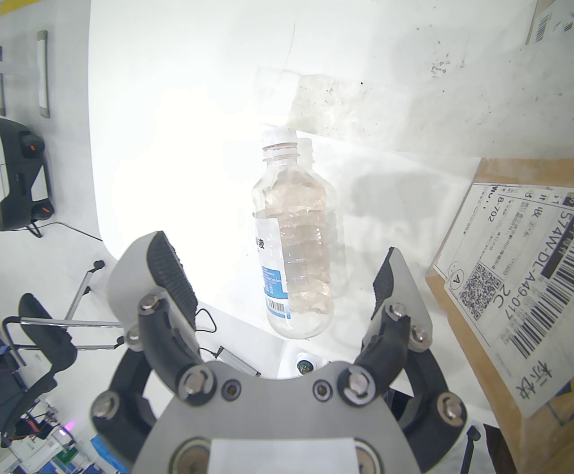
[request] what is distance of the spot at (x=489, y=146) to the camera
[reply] 15.2 centimetres.
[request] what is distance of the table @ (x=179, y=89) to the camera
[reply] 22.3 centimetres.
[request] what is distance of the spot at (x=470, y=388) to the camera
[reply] 22.0 centimetres.
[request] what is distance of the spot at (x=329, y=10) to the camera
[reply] 15.9 centimetres.
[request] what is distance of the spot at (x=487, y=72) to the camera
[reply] 13.8 centimetres.
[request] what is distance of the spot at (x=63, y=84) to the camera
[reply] 103.0 centimetres.
